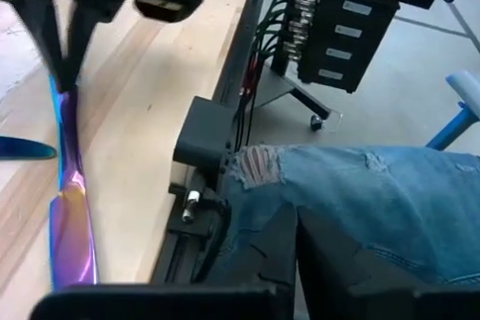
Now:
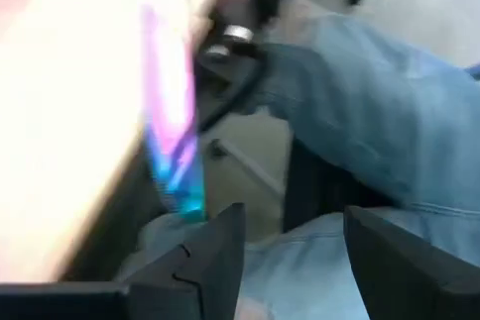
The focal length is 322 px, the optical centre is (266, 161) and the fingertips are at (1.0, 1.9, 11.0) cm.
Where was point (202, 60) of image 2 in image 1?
[178, 225]
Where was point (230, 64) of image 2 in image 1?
[197, 222]
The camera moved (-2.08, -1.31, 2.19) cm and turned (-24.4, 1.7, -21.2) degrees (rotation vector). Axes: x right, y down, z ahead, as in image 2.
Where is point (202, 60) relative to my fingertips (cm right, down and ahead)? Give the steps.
Match in image 1: (178, 225)
Lens distortion: small
Corrected for the turn = (178, 225) rotated by (24.4, -1.7, 21.2) degrees = (173, 49)
Disparity in x = 173 - 202 = -29 px
Pixels from centre = 173 - 266 = -93 px
Depth = (focal length * move right - pixels from centre * move ahead) / disparity = (322 * (-2.08) - (-93) * 2.19) / (-29) = (-669.76 - (-203.67)) / (-29) = -466.09 / (-29) = 16.1 cm
Right of the camera = (x - centre x) * depth / focal length = (202 - 266) * 16.1 / 322 = -3.2 cm
Down from the camera = (y - centre y) * depth / focal length = (60 - 161) * 16.1 / 322 = -5.1 cm
Offset = (right, down, depth) - fingertips = (-3.2, -5.1, 16.1) - (1.0, 1.9, 11.0) = (-4.2, -7.0, 5.1) cm
Would closing now pinch that exact spot? no
